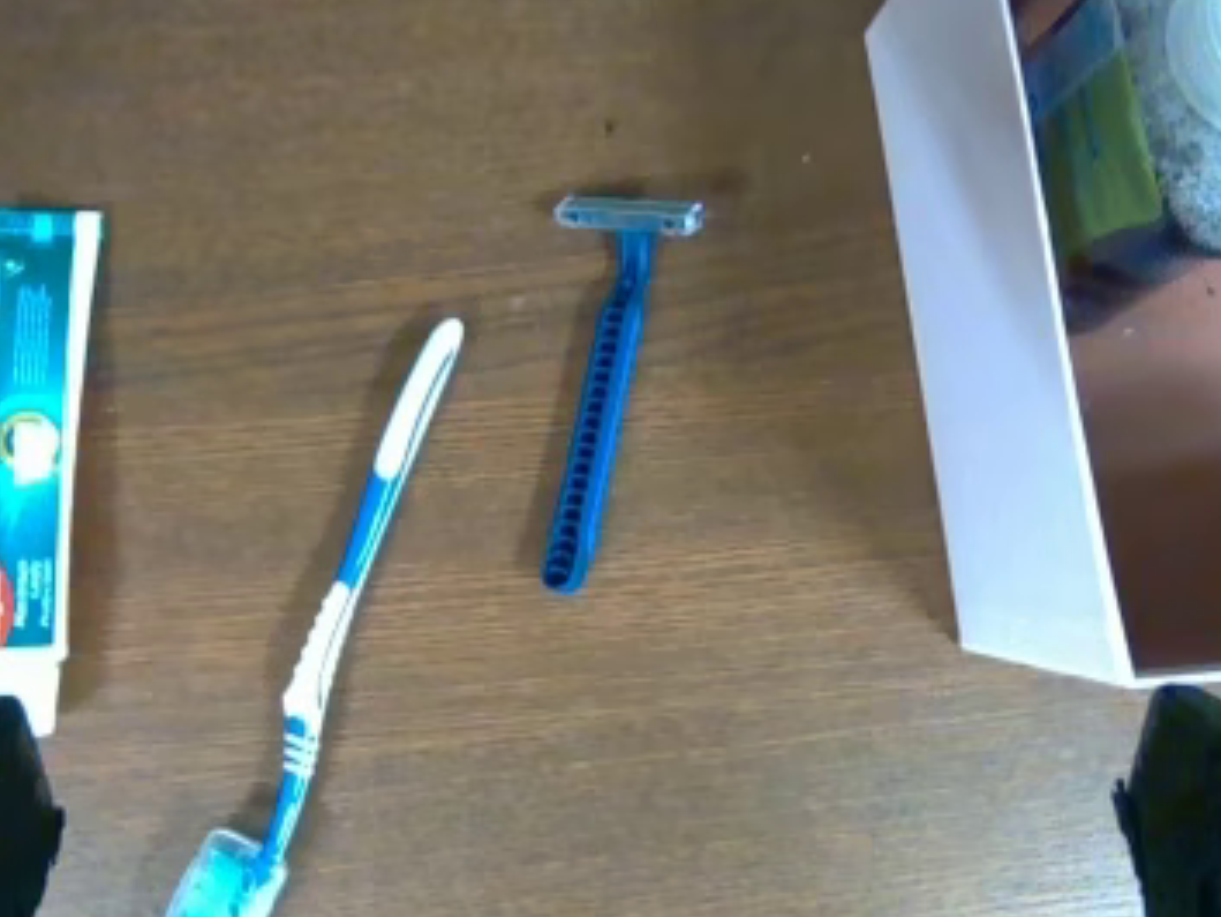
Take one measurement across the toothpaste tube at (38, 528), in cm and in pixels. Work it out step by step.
Actual size ≈ 14.4 cm
Endpoints: (38, 212), (38, 735)
Size in pixels = 735 − 212 = 523 px
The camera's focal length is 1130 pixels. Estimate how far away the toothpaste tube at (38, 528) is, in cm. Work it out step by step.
Distance from the camera = focal length × actual size / size in pixels = 1130 × 14.4 / 523 = 31.1 cm
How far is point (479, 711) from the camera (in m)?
0.31
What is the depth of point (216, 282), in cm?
32.8
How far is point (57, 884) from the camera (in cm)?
29.8
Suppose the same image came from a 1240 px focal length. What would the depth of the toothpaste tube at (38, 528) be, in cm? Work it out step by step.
Distance from the camera = focal length × actual size / size in pixels = 1240 × 14.4 / 523 = 34.1 cm
